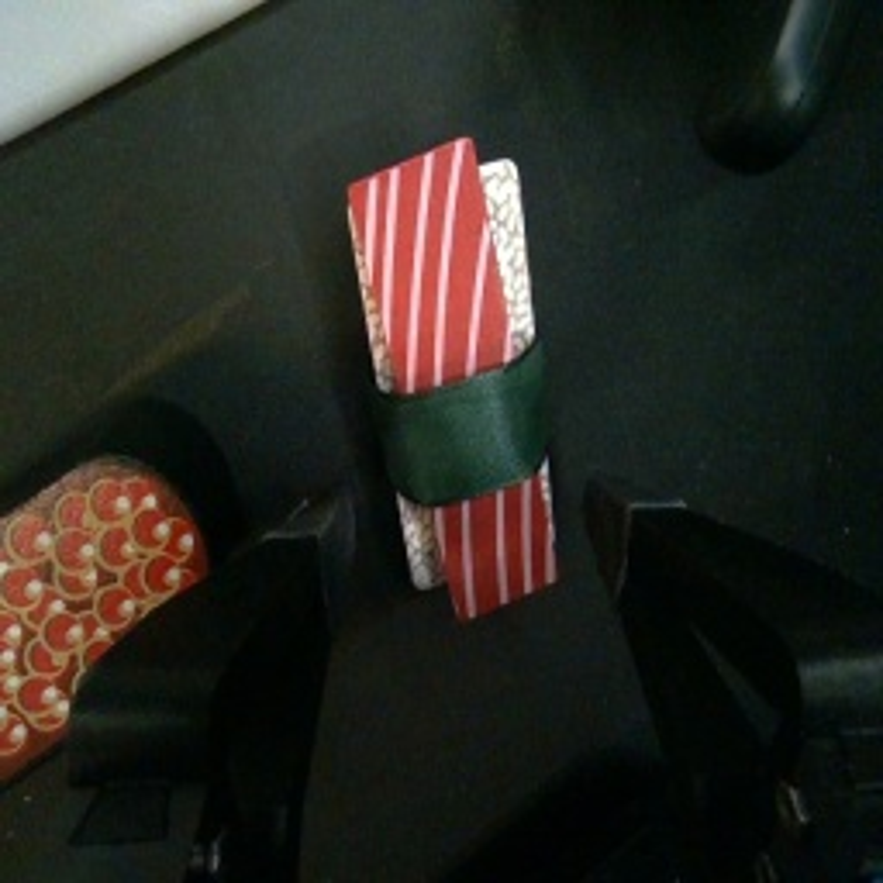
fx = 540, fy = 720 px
The salmon sushi has a width of 36 millimeters.
